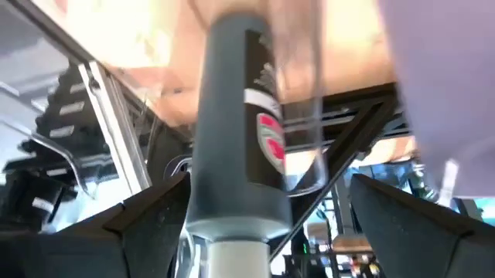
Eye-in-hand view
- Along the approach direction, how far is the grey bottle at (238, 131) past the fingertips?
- about 0.018m
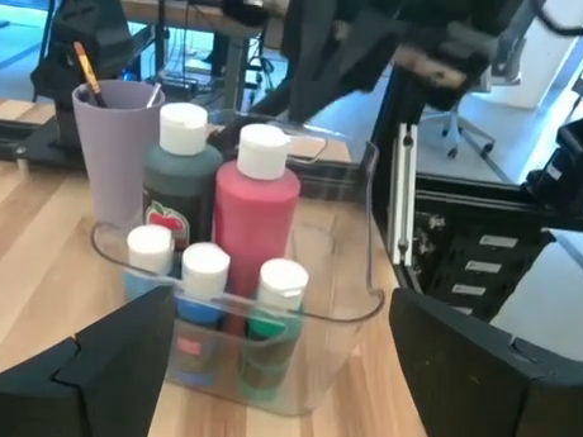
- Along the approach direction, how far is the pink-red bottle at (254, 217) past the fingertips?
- about 0.121m
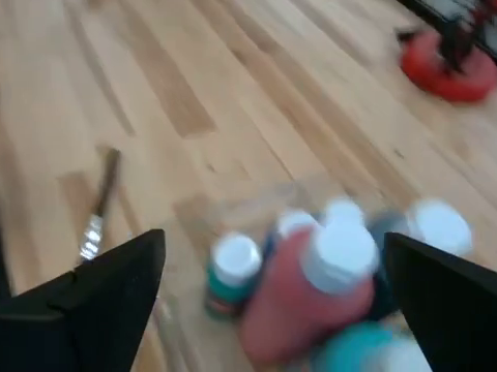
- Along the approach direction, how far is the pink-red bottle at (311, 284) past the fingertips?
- about 0.026m
